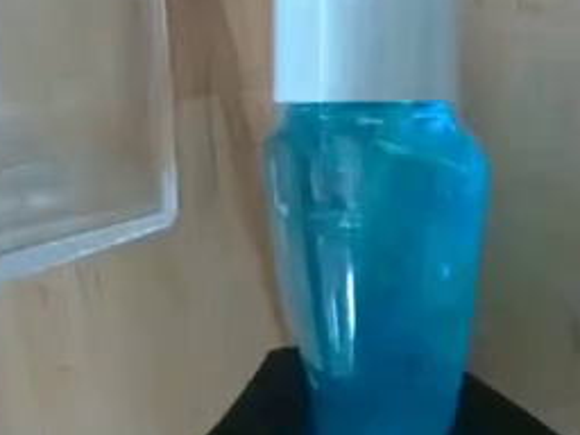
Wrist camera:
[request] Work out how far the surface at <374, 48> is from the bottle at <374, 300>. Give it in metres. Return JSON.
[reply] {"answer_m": 0.029}
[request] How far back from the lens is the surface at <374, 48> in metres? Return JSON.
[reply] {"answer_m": 0.085}
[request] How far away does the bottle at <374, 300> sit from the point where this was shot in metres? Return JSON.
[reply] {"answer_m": 0.086}
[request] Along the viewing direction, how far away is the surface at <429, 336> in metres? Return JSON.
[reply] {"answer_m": 0.087}
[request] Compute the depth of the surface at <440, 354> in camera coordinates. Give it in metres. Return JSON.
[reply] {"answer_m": 0.088}
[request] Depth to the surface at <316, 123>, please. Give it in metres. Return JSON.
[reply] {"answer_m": 0.087}
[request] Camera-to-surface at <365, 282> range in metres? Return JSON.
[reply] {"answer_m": 0.086}
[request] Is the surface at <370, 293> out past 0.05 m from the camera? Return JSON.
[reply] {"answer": true}
